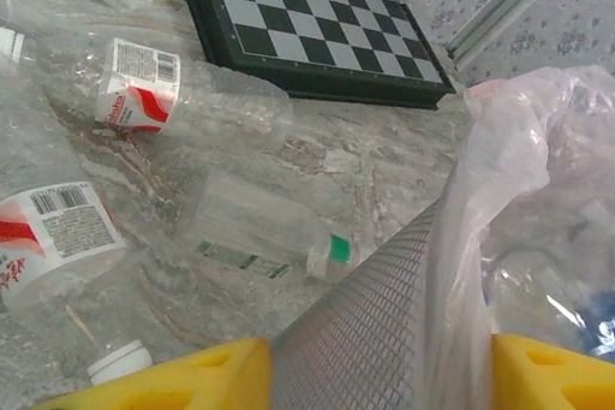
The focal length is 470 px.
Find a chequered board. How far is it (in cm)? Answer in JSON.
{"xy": [293, 16], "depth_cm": 54.8}
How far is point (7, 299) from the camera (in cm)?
26.1
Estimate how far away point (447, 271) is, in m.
0.10
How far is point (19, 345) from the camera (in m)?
0.28
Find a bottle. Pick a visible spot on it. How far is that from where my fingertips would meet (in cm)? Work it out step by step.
Where the fingertips would meet: at (376, 362), depth ≈ 9.3 cm
Bottle: at (234, 225), depth ≈ 34.6 cm
Ahead = object depth − fingertip depth = 34.6 − 9.3 = 25.3 cm
Right of the fingertips ≈ -10.0 cm
Down from the fingertips ≈ -0.5 cm
Straight-line distance = √(ahead² + right² + down²) = √(25.3² + (-10.0)² + (-0.5)²) = 27.2 cm
